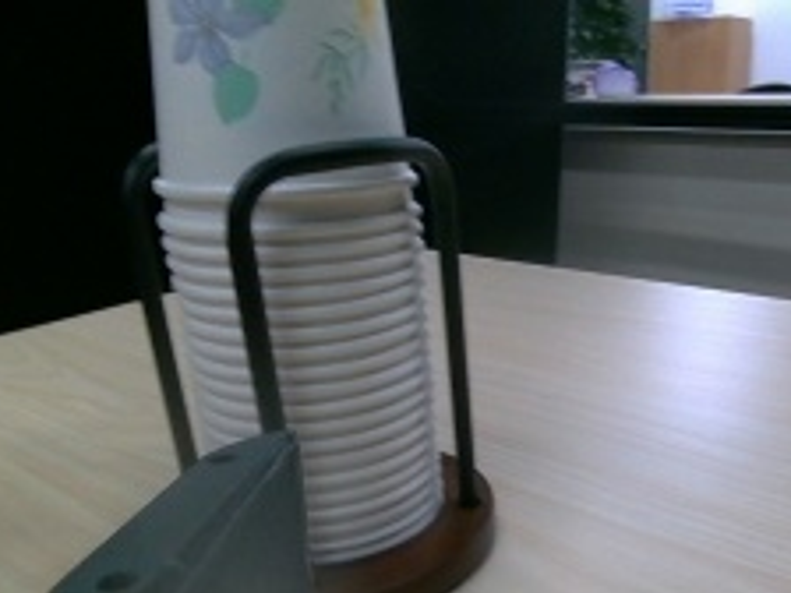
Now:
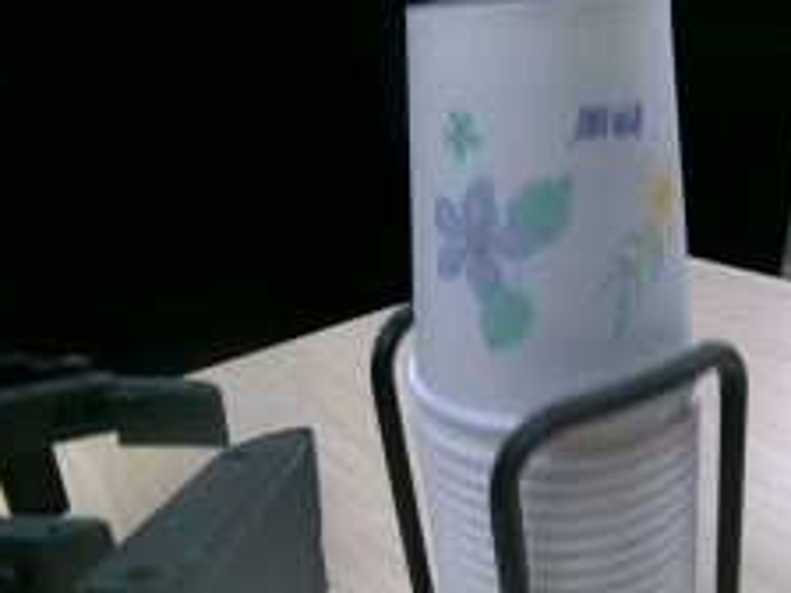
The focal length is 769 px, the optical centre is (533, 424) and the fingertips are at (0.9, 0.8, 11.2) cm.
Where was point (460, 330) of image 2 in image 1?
[197, 109]
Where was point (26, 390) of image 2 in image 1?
out of view
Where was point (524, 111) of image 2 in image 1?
out of view
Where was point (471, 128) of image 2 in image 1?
out of view
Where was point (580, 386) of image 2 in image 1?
[303, 143]
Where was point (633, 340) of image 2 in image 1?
[348, 121]
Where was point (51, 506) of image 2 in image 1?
out of view
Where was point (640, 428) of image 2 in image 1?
[363, 203]
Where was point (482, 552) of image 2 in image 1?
[225, 320]
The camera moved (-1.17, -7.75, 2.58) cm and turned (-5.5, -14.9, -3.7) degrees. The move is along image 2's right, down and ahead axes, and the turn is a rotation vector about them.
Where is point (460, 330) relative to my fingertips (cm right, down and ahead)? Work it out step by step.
Match in image 1: (197, 109)
Lens distortion: small
Without the rotation = (197, 109) rotated by (5.5, 14.9, 3.7) degrees = (428, 31)
Shift in y = 31 - 330 = -299 px
Pixels from centre = 31 - 424 = -393 px
Depth = (focal length * move down - pixels from centre * move ahead) / shift = (769 * (-7.75) - (-393) * 2.58) / (-299) = (-5959.75 - (-1013.94)) / (-299) = -4945.81 / (-299) = 16.5 cm
Right of the camera = (x - centre x) * depth / focal length = (460 - 533) * 16.5 / 769 = -1.6 cm
Down from the camera = (y - centre y) * depth / focal length = (330 - 424) * 16.5 / 769 = -2.0 cm
From the fingertips = (right, down, depth) - fingertips = (-1.6, -2.0, 16.5) - (0.9, 0.8, 11.2) = (-2.5, -2.8, 5.3) cm
Would the fingertips close on that exact spot? no
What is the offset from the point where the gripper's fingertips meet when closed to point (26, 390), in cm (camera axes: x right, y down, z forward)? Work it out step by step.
Match in image 1: out of view, so can't triangulate
Estimated depth ≈ 24.6 cm
Right of the camera ≈ -16.4 cm
Down from the camera ≈ -1.1 cm
From the fingertips = (right, down, depth) - fingertips = (-16.4, -1.1, 24.6) - (0.9, 0.8, 11.2) = (-17.3, -1.9, 13.4) cm
Would the fingertips close on that exact spot? no
